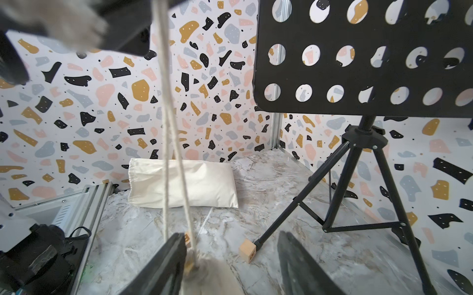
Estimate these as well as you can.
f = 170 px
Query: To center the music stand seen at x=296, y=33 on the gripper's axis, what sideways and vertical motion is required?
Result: Move 7.3 cm to the right and 11.3 cm up.
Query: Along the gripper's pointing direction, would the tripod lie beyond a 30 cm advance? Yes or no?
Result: No.
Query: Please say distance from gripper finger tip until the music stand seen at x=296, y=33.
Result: Approximately 21.6 cm.
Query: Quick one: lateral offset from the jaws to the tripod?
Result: Just about 22.1 cm to the right.
